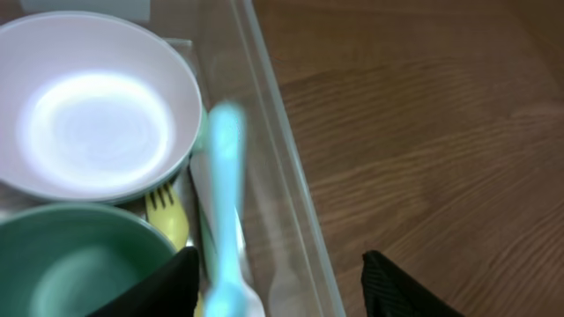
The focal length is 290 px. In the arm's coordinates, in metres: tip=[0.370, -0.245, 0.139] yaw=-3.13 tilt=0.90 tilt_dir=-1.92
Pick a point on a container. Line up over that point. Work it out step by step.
Container: pixel (208, 27)
Spot straight below the gripper: (204, 265)
Gap right in the image ≈ -0.024 m
Gap up in the image ≈ 0.188 m
Image right, in the arm's axes = (cos(yaw), sin(yaw)) = (cos(-3.13), sin(-3.13)) = (-1.000, -0.012)
Image up, in the arm's axes = (-sin(yaw), cos(yaw)) = (0.012, -1.000)
Move = gap right * image right + gap up * image up = -0.024 * (-1.000, -0.012) + 0.188 * (0.012, -1.000) = (0.026, -0.188) m
Target = tip + move = (0.370, -0.245) + (0.026, -0.188) = (0.396, -0.433) m
Distance to move = sqrt(0.026^2 + (-0.188)^2) = 0.190 m
Already lined up (within 0.02 m)? 0.190 >= 0.02, so no
